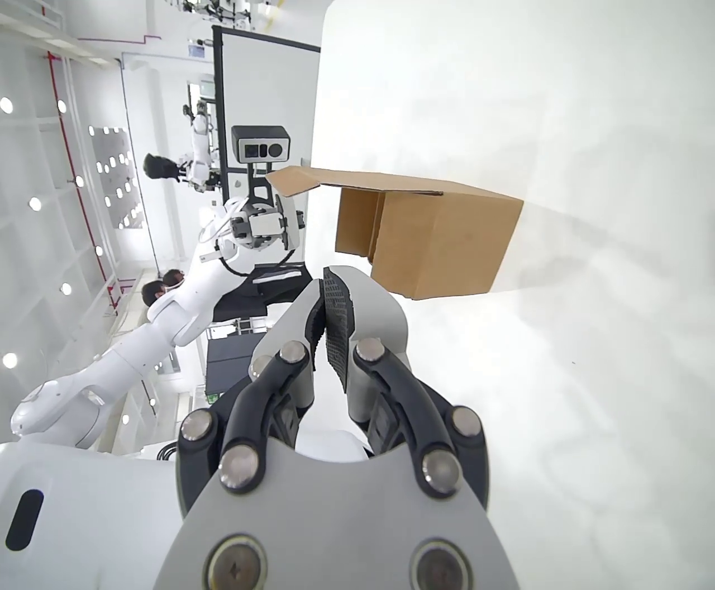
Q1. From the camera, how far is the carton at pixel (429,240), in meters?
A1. Approx. 0.18 m.

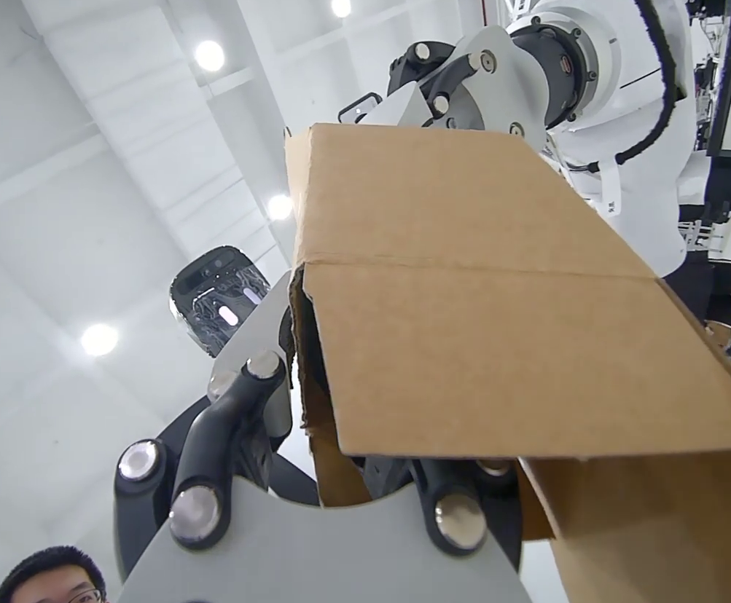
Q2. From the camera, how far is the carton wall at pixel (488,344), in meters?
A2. Approx. 0.08 m.

